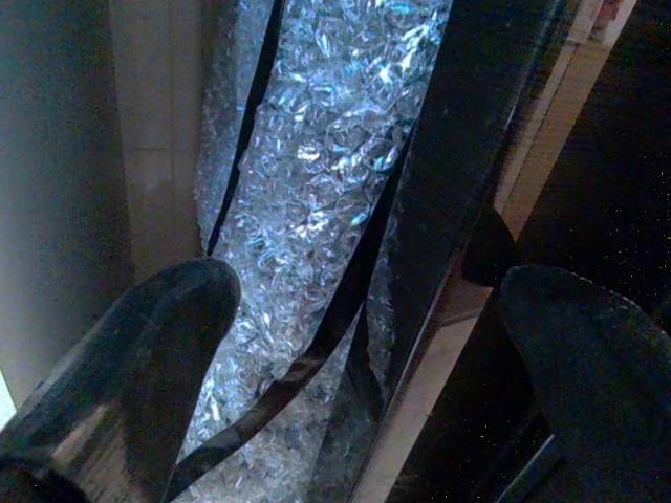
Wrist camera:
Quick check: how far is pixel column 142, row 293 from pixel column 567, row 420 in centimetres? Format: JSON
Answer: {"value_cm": 7.8}
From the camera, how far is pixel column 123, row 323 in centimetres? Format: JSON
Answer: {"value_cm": 6.5}
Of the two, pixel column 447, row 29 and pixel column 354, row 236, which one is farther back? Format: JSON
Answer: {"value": "pixel column 354, row 236"}
